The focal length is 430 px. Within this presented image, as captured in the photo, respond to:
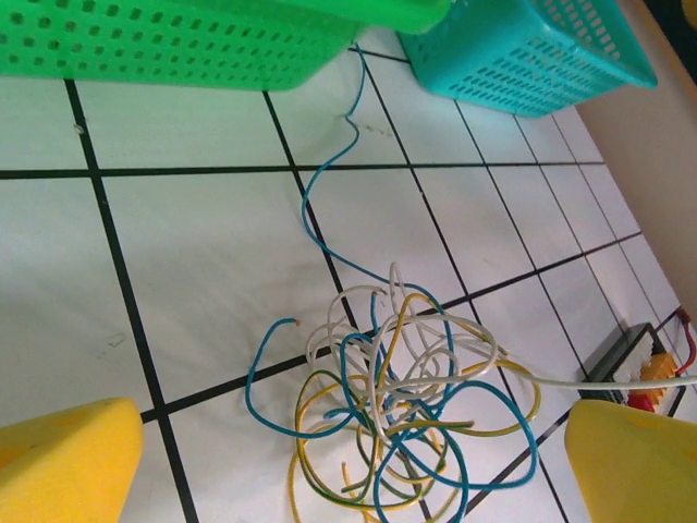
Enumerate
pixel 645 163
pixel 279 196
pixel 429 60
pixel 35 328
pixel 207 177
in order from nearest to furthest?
pixel 35 328, pixel 207 177, pixel 279 196, pixel 429 60, pixel 645 163

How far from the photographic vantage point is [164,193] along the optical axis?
190mm

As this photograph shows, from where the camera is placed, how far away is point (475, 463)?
234 mm

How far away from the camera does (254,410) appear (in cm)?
17.4

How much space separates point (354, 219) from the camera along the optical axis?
0.253 metres

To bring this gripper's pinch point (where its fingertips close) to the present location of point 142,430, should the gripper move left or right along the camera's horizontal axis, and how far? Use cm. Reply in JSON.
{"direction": "left", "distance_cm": 4.7}

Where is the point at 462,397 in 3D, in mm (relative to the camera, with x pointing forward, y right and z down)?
(248, 67, 77)

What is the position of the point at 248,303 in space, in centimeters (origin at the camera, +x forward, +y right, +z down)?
(19.3, -4.4, 1.8)

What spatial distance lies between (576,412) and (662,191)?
0.622 metres

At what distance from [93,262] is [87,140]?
0.181ft

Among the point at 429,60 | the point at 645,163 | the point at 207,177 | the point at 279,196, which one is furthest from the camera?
the point at 645,163

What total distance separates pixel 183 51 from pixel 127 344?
121mm

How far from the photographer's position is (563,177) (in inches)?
18.15

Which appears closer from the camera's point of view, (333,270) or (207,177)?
(207,177)

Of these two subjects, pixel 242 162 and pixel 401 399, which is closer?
pixel 401 399

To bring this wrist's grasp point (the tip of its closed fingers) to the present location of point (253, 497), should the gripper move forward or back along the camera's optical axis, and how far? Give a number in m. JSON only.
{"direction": "forward", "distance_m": 0.070}

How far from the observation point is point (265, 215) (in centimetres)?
21.7

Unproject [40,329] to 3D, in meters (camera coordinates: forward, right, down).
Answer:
(0.145, -0.104, 0.022)

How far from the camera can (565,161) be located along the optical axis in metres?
0.479

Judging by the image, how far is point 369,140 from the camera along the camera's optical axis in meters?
0.289

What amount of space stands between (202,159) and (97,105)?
0.048 meters

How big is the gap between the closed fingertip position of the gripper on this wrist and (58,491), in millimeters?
54

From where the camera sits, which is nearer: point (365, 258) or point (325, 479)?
point (325, 479)

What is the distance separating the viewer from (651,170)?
57.7 cm

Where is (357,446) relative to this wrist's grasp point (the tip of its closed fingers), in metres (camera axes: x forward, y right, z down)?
(0.104, 0.004, 0.050)

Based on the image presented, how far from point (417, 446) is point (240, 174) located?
6.45 inches

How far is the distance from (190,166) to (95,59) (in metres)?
0.055
